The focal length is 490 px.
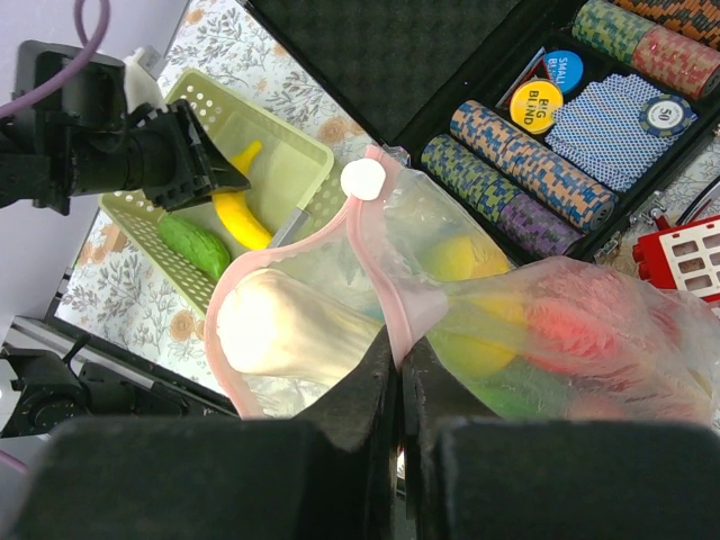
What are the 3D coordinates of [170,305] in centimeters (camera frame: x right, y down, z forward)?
(-24.1, 4.6, 64.4)

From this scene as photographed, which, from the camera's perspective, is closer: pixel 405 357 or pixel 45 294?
pixel 405 357

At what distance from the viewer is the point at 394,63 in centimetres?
46.6

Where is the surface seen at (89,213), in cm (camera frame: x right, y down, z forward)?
(-44.3, -9.3, 84.0)

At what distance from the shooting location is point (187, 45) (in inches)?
31.24

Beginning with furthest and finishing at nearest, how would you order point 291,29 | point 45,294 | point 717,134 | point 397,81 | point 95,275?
point 45,294, point 95,275, point 397,81, point 291,29, point 717,134

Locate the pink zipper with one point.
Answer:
(212, 326)

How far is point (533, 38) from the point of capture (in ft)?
1.531

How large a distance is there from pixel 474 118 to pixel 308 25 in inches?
6.66

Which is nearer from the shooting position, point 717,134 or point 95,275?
point 717,134

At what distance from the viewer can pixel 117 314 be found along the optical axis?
0.689 meters

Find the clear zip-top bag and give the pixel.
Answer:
[596, 338]

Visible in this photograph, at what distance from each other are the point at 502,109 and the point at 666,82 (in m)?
0.145

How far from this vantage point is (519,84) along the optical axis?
47.2cm

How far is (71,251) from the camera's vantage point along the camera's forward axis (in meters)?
0.844

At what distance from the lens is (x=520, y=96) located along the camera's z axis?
461mm

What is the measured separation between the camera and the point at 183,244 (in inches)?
23.58

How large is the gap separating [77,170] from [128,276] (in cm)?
30.7
